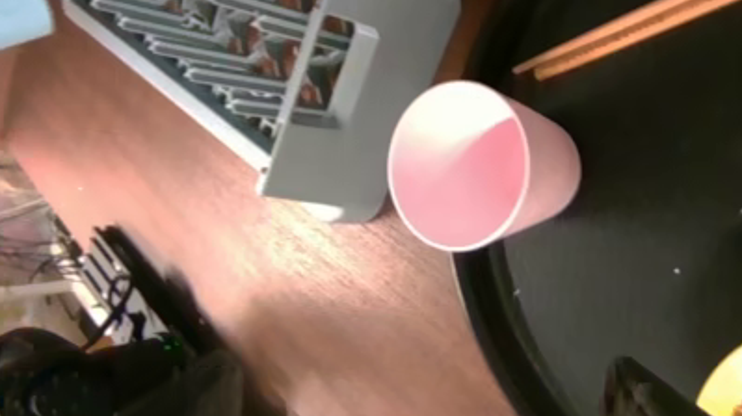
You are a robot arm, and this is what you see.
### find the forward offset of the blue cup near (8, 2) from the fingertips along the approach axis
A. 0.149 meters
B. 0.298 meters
B

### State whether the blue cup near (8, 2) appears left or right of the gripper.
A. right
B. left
B

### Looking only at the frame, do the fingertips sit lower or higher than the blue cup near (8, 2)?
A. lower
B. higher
A

